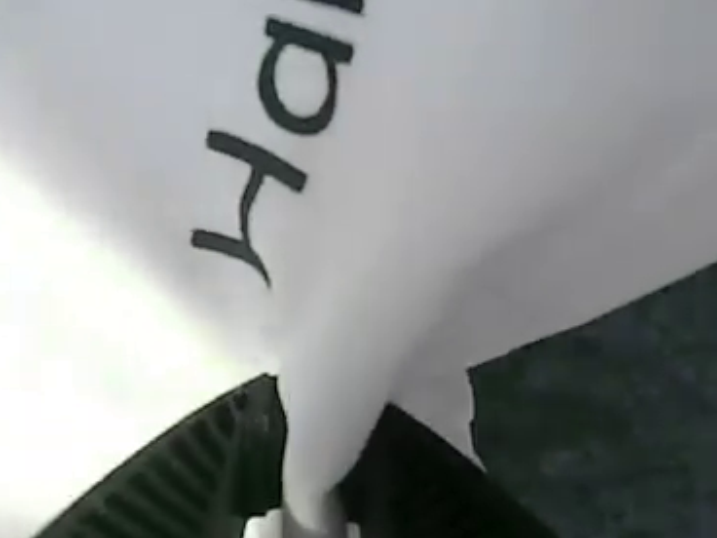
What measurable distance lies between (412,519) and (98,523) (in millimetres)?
36

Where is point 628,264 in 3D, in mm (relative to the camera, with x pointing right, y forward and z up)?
(44, 142, 1)

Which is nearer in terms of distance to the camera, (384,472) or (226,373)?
(384,472)

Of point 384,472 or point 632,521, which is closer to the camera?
point 384,472

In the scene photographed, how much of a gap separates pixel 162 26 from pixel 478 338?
2.77 inches

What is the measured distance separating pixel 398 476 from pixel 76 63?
0.257ft

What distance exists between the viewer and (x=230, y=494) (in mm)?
108

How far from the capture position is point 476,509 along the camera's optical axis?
0.350 feet

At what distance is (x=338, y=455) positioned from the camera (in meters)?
0.129

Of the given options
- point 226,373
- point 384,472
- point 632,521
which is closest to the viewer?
point 384,472

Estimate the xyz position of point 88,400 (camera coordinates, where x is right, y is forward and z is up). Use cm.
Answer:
(-4.8, 15.6, -2.3)

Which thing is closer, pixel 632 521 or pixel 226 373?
pixel 226 373

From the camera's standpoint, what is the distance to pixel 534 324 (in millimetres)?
149

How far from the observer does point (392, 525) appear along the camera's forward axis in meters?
0.105

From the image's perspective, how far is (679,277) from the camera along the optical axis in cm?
14.9

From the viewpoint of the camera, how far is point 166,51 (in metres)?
0.133

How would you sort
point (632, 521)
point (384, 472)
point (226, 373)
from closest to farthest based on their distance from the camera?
1. point (384, 472)
2. point (226, 373)
3. point (632, 521)

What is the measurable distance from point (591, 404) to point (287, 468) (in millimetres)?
65

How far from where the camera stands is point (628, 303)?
152 mm

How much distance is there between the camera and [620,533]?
6.85 inches

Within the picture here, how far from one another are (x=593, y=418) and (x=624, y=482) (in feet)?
0.053

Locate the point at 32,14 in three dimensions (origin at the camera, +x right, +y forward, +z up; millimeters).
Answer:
(-49, 133, 38)
